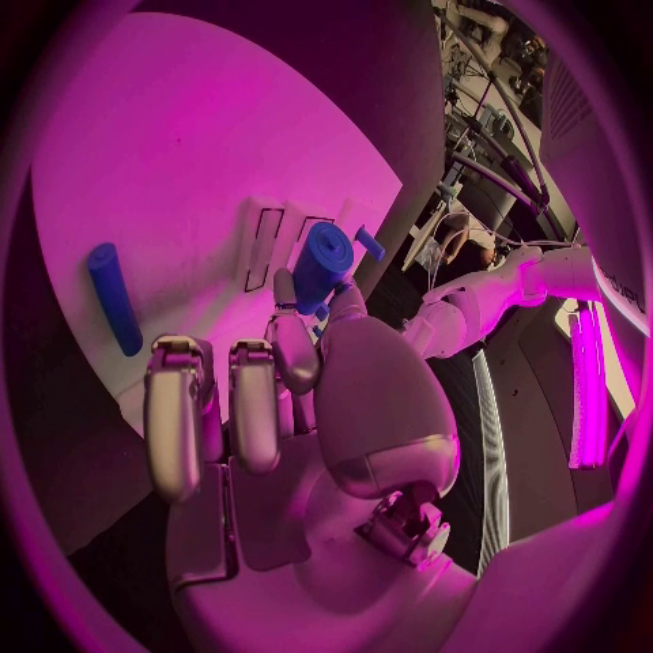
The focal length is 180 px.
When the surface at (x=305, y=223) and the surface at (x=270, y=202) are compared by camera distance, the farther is the surface at (x=305, y=223).
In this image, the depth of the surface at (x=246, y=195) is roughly 9.1 cm.
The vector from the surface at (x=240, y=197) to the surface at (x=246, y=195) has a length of 0.4 cm.
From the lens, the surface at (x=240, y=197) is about 8.9 cm away.
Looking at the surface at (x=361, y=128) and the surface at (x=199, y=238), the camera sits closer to the surface at (x=199, y=238).
